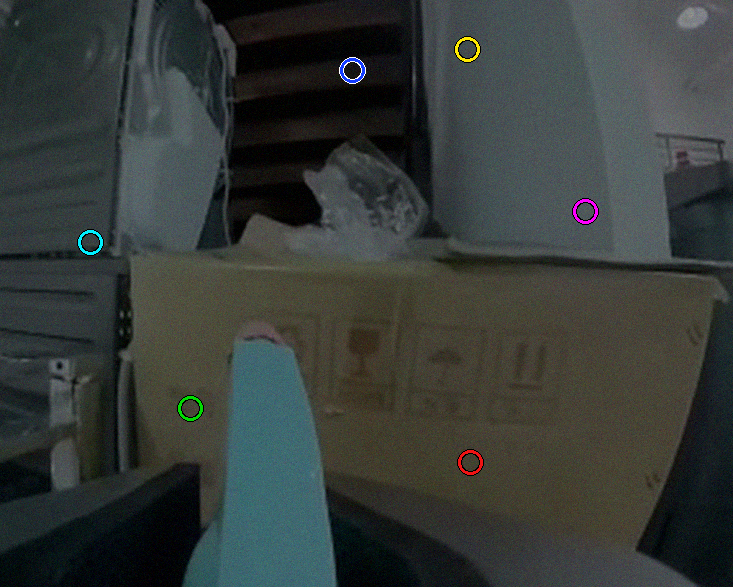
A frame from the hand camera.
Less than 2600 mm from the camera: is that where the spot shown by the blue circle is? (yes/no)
Yes

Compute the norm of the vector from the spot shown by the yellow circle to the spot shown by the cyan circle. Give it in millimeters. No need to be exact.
1310 mm

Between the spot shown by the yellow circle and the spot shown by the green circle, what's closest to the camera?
The spot shown by the green circle

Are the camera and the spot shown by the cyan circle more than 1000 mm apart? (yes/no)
No

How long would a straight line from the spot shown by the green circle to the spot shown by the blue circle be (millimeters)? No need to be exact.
1842 mm

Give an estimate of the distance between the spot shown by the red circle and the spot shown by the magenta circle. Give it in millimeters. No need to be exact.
478 mm

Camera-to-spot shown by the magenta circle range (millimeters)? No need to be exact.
606 mm

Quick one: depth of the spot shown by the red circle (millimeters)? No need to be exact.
303 mm

